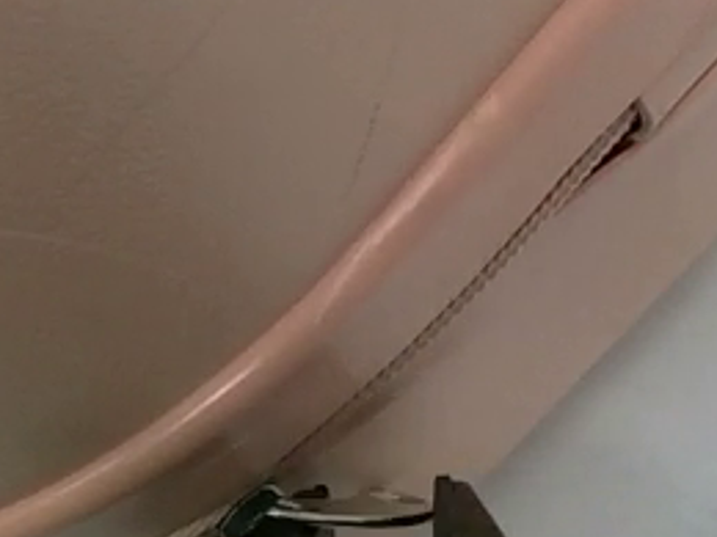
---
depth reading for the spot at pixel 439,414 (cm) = 15.6
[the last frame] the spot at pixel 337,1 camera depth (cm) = 9.8
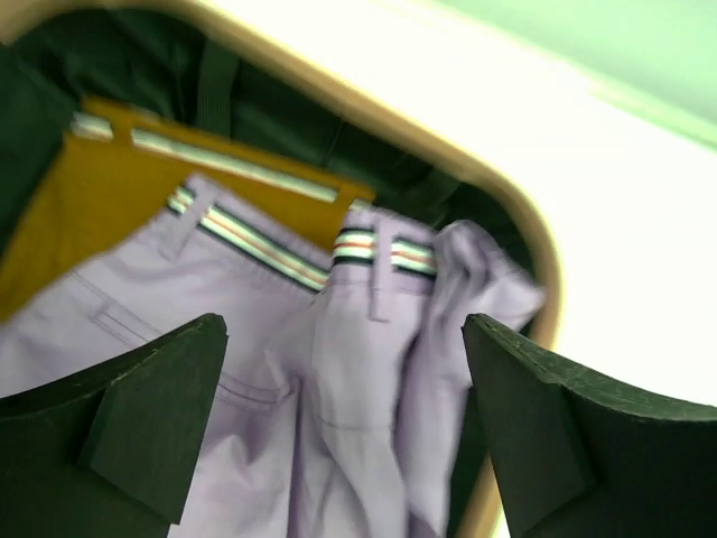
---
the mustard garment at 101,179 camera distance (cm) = 29.1
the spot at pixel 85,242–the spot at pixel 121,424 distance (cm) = 24.0
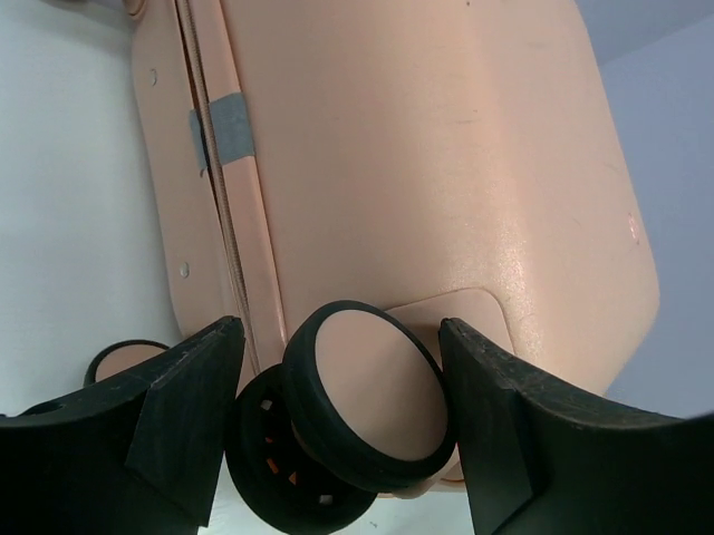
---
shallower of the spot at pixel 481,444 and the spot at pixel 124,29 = spot at pixel 481,444
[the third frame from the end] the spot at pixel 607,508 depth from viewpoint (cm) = 21.5
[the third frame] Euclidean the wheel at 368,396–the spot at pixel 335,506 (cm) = 3.2
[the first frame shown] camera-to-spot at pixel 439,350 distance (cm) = 14.3
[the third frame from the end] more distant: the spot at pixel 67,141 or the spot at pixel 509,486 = spot at pixel 509,486
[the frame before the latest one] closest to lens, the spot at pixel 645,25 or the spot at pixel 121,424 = spot at pixel 121,424
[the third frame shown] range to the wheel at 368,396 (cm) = 11.3
